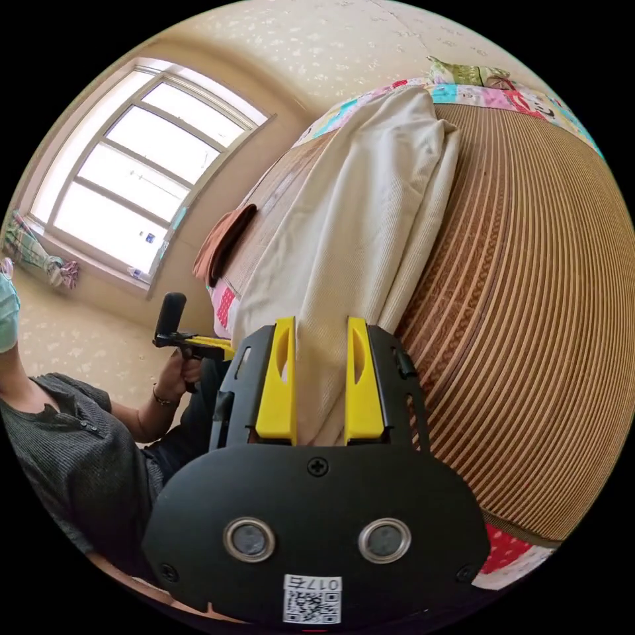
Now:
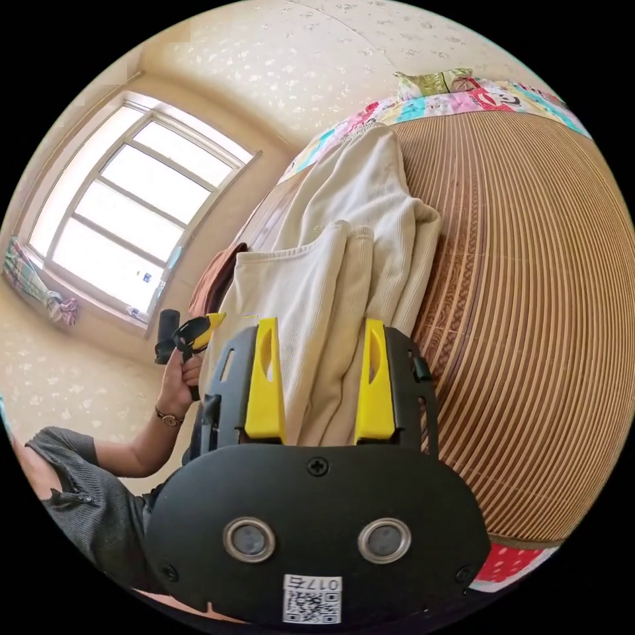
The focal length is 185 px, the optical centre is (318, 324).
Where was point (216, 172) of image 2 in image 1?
[227, 132]
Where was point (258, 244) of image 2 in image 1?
[269, 207]
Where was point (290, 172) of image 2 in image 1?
[306, 138]
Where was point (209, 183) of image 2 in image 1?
[219, 143]
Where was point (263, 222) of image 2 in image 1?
[274, 185]
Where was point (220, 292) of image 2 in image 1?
[227, 253]
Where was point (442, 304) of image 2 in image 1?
[461, 282]
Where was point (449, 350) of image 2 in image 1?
[465, 326]
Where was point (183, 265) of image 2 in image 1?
[187, 226]
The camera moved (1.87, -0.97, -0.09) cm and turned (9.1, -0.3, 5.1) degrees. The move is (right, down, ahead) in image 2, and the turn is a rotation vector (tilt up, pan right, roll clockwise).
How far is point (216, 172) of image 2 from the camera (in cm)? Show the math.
In image 1: (227, 132)
Lens distortion: too large to triangulate
Depth by eye ≈ 116.6 cm
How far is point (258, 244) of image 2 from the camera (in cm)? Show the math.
In image 1: (269, 207)
Lens distortion: too large to triangulate
Depth by eye ≈ 58.1 cm
